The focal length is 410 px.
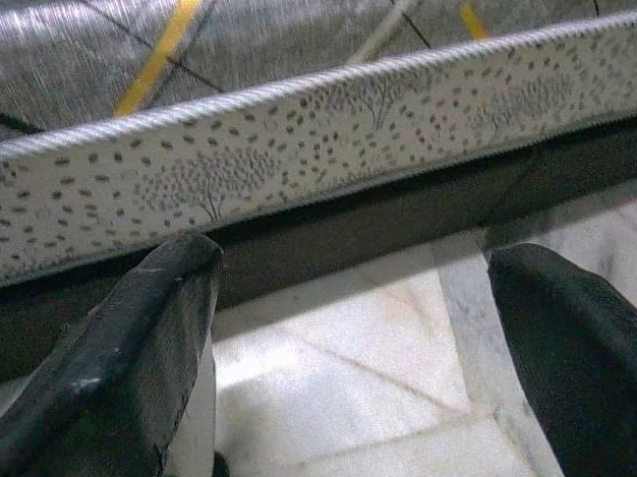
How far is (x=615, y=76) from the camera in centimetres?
40.8

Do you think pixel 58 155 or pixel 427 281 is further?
pixel 427 281

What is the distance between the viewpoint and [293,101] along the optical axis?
281mm

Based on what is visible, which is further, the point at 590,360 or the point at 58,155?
the point at 58,155

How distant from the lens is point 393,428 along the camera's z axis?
526 mm

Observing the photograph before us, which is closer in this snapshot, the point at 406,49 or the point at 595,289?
the point at 595,289

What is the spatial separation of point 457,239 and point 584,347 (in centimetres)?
63.2

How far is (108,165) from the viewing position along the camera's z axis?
268 mm

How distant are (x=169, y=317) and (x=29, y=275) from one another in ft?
1.166

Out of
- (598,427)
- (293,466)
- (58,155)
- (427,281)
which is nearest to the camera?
(598,427)

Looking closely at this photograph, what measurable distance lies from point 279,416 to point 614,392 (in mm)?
516

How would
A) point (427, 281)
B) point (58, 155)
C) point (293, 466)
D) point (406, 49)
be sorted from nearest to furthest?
point (58, 155) → point (406, 49) → point (293, 466) → point (427, 281)

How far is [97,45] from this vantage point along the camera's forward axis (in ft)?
0.719

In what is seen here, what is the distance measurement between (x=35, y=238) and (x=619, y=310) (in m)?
0.353

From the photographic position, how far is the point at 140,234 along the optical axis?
355 millimetres

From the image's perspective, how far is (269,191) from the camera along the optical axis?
1.208ft

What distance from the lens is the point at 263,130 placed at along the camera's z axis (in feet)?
0.966

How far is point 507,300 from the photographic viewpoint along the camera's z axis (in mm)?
94

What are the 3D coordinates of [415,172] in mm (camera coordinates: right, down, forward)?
(103, -70, 442)

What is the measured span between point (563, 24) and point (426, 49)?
0.395 feet

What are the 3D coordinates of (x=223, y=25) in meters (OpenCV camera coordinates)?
(-0.054, -0.121, 0.235)

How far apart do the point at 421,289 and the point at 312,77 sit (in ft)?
1.407

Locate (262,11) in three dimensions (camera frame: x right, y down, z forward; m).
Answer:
(-0.033, -0.131, 0.239)
